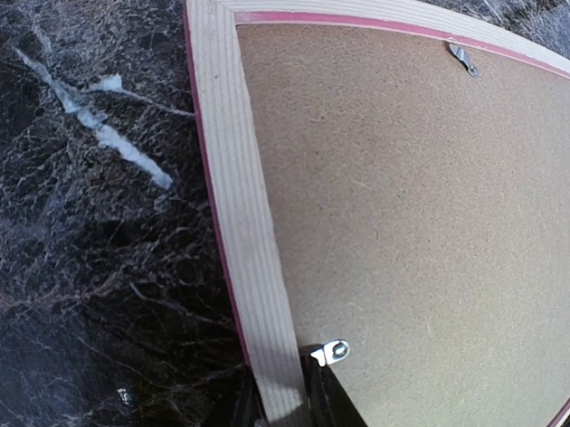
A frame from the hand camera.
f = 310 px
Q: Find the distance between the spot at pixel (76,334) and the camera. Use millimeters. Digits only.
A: 82
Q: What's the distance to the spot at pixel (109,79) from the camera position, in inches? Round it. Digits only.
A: 3
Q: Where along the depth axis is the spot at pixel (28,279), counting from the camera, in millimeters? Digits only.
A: 77
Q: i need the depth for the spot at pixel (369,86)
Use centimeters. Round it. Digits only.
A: 11
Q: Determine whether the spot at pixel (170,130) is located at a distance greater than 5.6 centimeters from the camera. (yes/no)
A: Yes
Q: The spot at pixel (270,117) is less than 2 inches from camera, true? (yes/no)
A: No
